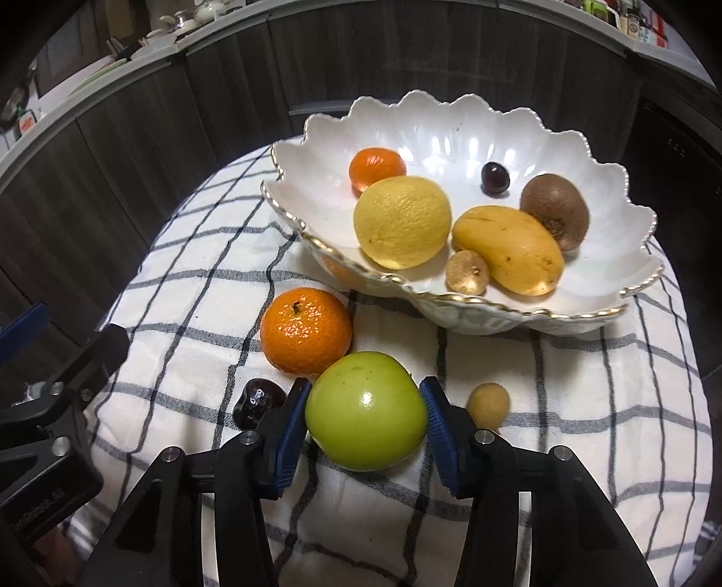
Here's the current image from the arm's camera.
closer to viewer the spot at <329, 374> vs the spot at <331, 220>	the spot at <329, 374>
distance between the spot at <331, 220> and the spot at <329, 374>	12.7 centimeters
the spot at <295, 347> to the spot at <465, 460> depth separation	6.0 centimeters
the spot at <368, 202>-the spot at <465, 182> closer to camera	the spot at <368, 202>
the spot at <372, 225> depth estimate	14.3 centimeters
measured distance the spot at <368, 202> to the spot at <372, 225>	1.3 centimeters
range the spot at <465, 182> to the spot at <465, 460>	24.0 centimeters
